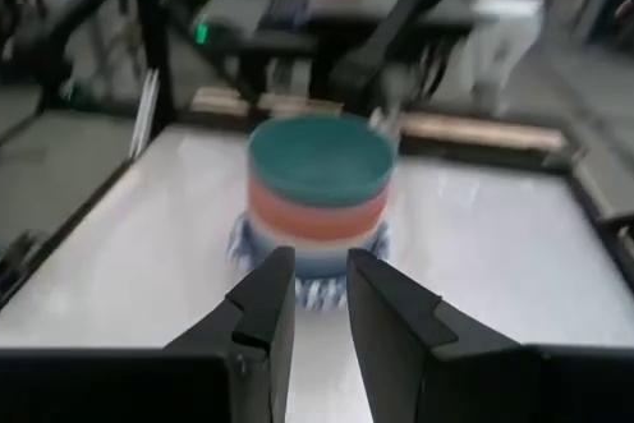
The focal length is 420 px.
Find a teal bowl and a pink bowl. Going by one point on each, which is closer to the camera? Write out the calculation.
Teal bowl: at (321, 160), depth ≈ 48.3 cm
Pink bowl: at (318, 224), depth ≈ 40.6 cm
Compare the depths: 40.6 < 48.3
Answer: pink bowl
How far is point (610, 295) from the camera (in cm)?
53.9
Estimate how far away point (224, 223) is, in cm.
62.6
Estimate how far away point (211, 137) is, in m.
0.86
